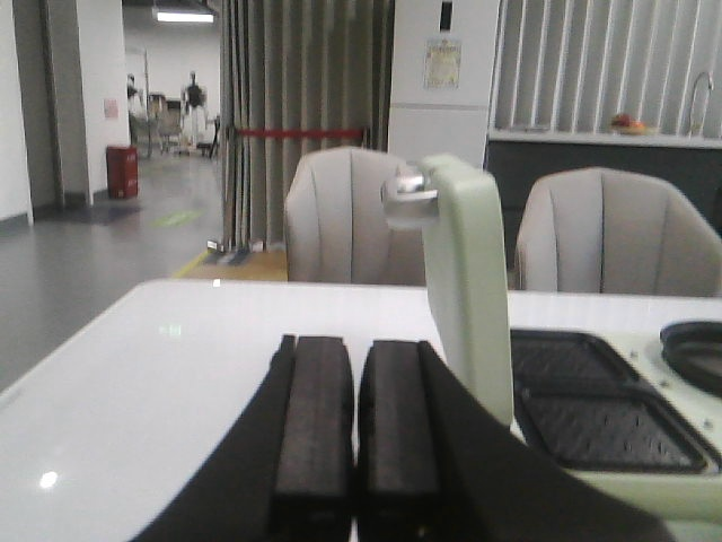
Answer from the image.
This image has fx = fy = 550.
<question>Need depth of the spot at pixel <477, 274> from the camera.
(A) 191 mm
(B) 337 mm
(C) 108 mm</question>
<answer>B</answer>
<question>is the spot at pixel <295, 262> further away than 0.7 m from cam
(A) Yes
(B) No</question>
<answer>A</answer>
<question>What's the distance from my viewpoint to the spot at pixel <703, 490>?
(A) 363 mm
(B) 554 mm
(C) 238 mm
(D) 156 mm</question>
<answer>A</answer>
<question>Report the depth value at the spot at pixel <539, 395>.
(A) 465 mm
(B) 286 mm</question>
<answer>A</answer>
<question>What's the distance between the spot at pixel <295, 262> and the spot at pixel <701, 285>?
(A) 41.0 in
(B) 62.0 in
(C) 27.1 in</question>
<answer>A</answer>
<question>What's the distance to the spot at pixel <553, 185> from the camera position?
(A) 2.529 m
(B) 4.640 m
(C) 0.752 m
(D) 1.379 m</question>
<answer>D</answer>
